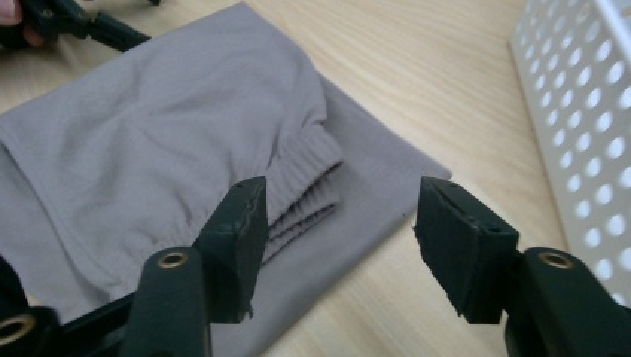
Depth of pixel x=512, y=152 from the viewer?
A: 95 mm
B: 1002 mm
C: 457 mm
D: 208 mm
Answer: D
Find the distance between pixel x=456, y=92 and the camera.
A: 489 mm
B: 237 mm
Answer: B
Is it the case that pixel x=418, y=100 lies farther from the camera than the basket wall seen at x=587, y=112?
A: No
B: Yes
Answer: B
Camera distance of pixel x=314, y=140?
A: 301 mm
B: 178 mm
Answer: B
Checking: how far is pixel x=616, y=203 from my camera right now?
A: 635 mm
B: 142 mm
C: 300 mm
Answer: B
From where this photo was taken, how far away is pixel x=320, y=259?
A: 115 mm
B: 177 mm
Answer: B
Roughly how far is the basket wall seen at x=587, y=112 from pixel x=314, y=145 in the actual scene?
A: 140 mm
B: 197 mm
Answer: A
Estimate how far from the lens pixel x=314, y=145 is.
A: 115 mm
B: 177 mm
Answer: B
